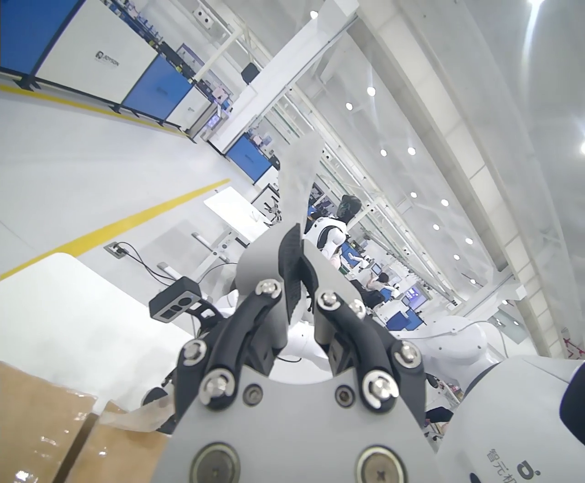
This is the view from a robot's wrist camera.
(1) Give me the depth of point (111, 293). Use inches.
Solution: About 20.8in.
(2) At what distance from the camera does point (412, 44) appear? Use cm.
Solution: About 351.2cm.
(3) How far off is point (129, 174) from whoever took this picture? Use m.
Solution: About 2.184m.
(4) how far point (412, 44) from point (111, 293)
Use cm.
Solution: About 521.6cm.
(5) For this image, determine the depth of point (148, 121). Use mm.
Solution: About 3700mm.
